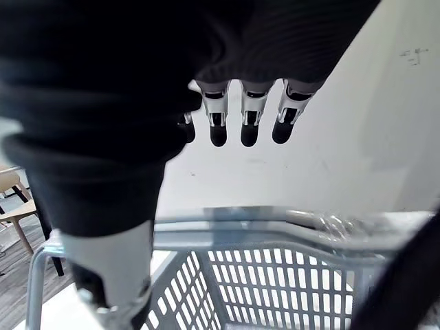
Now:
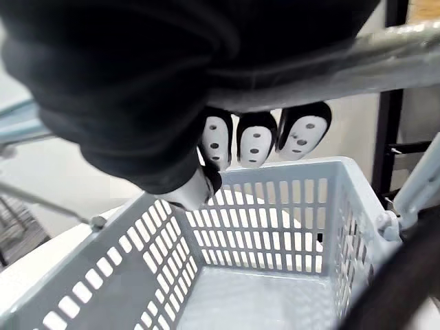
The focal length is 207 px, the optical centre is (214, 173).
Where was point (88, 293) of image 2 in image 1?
out of view
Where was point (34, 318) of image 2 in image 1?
out of view
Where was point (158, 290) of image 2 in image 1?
out of view
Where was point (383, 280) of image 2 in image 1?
on the gripper
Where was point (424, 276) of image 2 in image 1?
on the gripper
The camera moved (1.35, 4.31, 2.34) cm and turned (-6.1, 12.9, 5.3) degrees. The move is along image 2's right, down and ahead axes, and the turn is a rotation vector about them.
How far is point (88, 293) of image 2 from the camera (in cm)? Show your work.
In image 1: out of view, so can't triangulate
Depth by eye ~ 19.4 cm
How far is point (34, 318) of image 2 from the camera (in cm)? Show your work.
In image 1: out of view, so can't triangulate
Depth by eye ~ 15.9 cm
